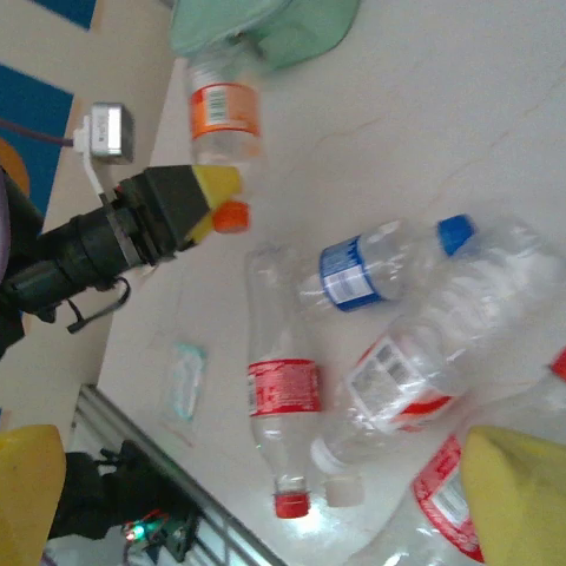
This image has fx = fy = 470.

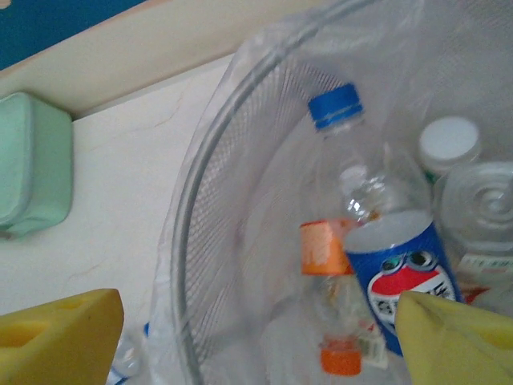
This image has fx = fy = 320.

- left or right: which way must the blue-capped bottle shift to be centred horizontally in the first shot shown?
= left
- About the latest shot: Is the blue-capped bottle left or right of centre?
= right
